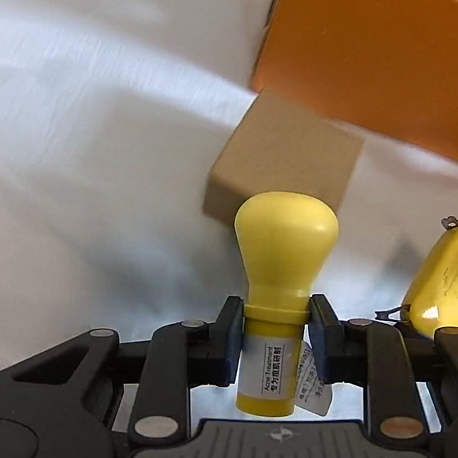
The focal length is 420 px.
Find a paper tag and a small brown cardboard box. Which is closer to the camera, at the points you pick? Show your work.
Paper tag: pixel (267, 359), depth ≈ 13.0 cm
Small brown cardboard box: pixel (279, 146), depth ≈ 18.8 cm
Depths: 13.0 < 18.8
Closer: paper tag
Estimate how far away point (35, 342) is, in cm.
15.7
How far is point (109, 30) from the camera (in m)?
0.236
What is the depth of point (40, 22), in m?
0.224
